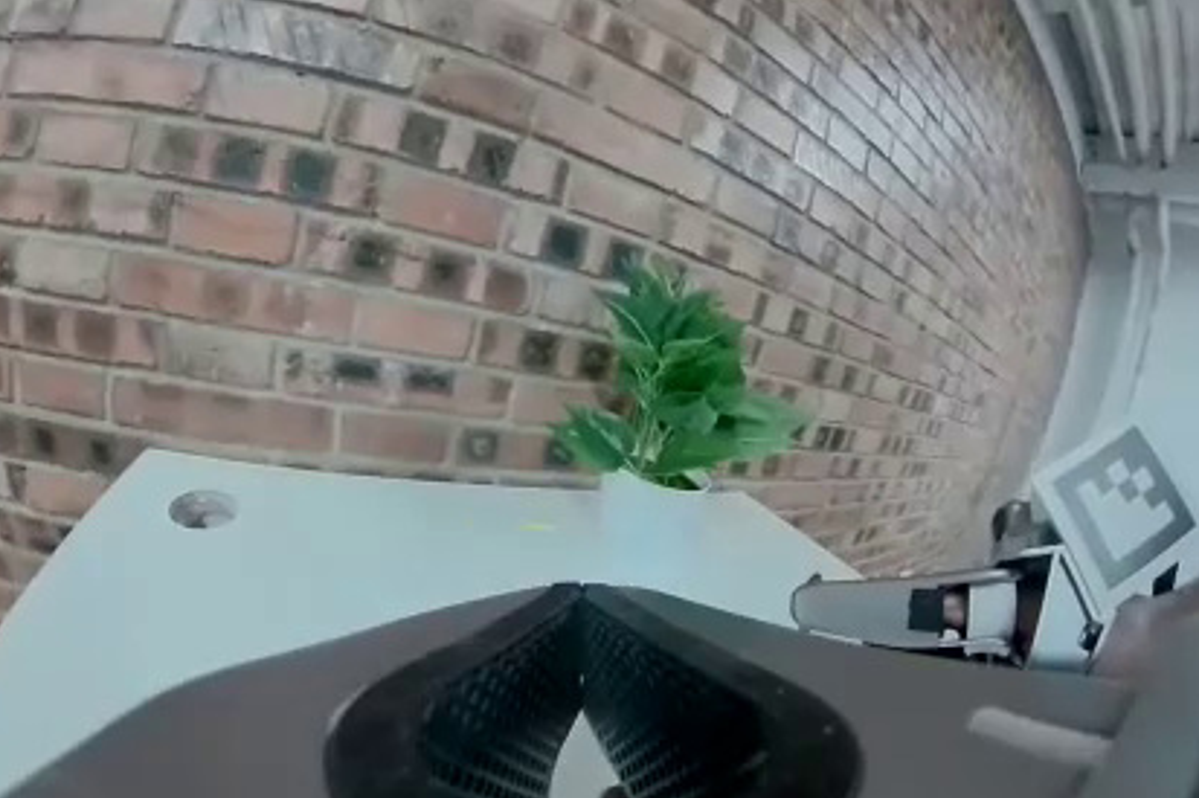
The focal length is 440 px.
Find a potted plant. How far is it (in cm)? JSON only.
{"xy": [686, 416], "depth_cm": 38.8}
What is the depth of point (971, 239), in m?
0.83
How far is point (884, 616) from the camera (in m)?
0.16
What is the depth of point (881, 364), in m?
0.78
